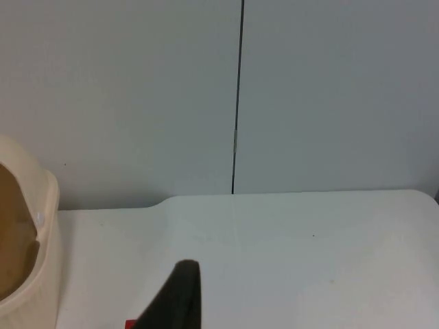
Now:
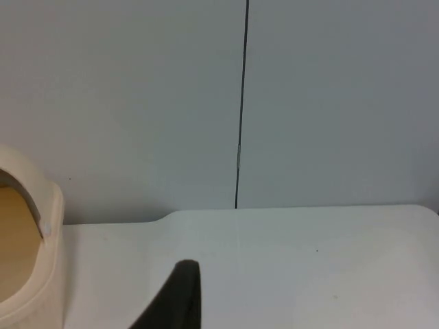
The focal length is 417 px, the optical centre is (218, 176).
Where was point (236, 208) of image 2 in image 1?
[233, 193]
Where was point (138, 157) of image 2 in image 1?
[133, 144]
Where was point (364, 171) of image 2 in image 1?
[362, 156]
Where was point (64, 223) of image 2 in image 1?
[59, 208]
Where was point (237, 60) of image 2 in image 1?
[233, 44]
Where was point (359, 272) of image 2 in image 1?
[356, 258]
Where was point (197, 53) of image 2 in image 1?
[192, 36]
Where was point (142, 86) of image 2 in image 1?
[135, 71]
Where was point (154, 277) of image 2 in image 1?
[150, 264]
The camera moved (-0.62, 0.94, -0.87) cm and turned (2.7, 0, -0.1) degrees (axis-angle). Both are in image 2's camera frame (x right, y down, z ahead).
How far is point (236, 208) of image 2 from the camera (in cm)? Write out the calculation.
Match in image 1: (233, 193)
Lens distortion: small
Corrected for the turn = (233, 193) rotated by (-2.7, 0, 0.1) degrees = (233, 213)
Disparity in y = 213 - 208 = 5 px, too small to triangulate
Estimated depth ≈ 75.9 cm
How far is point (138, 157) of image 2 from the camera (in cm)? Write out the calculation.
Match in image 1: (133, 144)
Lens distortion: small
Corrected for the turn = (133, 144) rotated by (-2.7, 0, 0.1) degrees = (133, 164)
Disparity in y = 164 - 157 = 7 px, too small to triangulate
Estimated depth ≈ 65.9 cm
